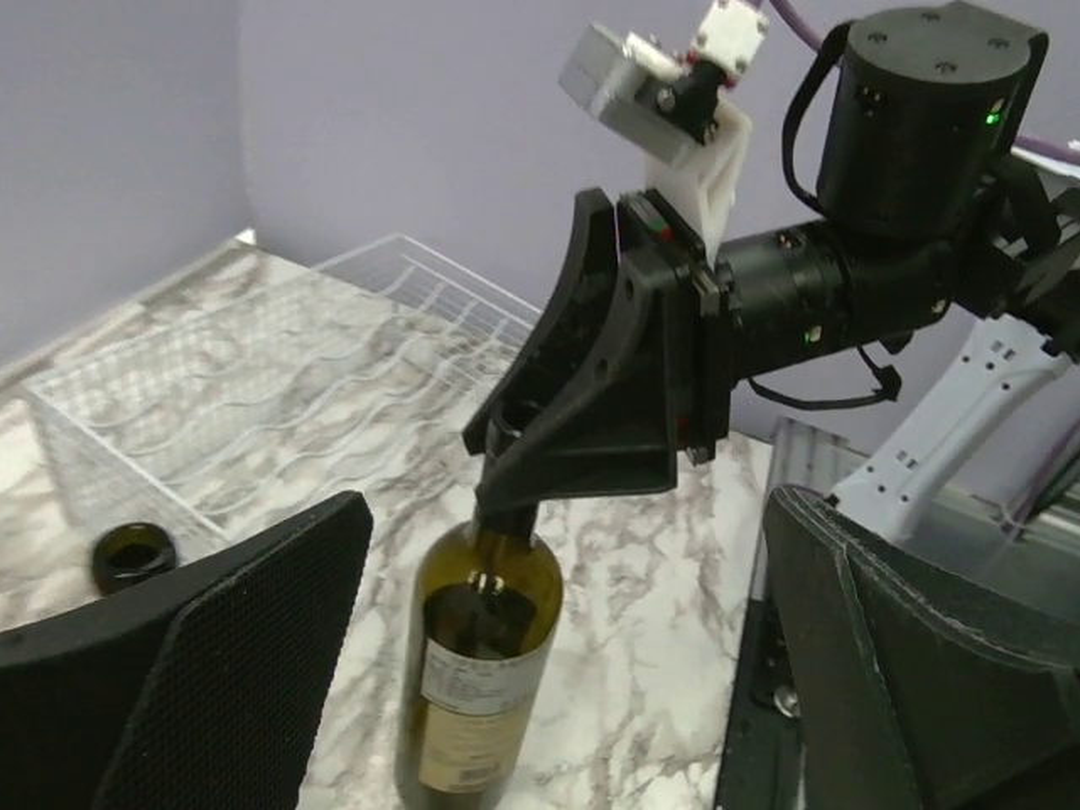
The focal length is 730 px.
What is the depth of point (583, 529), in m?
0.711
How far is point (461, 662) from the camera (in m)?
0.330
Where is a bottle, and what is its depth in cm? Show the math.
Location: (486, 603)
Opposite edges: (408, 651), (544, 665)
Apparent size = sqrt((544 - 408)**2 + (665 - 651)**2) = 137 px
Real size ~ 6.5 cm
Distance from the camera = focal length * real size / apparent size = 730 * 6.5 / 137 = 34.6 cm
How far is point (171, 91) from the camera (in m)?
0.766
